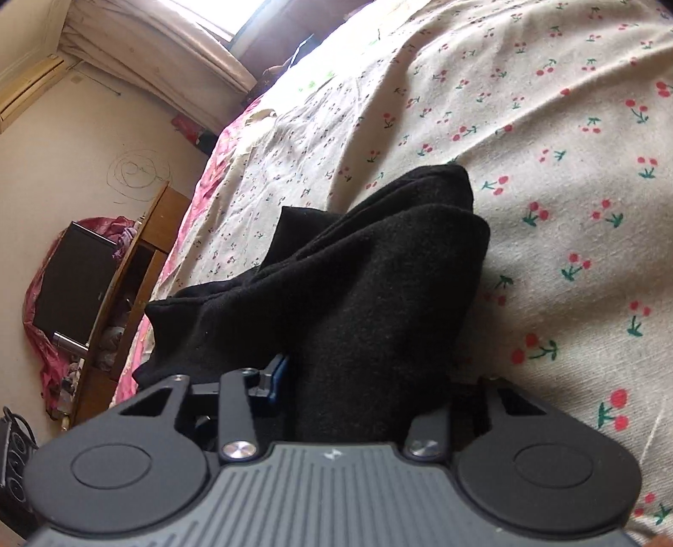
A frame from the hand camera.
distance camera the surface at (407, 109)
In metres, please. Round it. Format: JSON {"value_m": 0.25}
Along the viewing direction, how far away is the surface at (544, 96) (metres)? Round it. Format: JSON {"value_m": 0.13}
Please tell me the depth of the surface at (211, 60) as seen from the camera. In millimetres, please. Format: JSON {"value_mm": 1651}
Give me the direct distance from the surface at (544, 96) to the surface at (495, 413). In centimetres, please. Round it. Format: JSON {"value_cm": 17}
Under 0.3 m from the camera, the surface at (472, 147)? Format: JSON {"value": true}
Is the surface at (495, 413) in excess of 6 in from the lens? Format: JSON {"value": false}
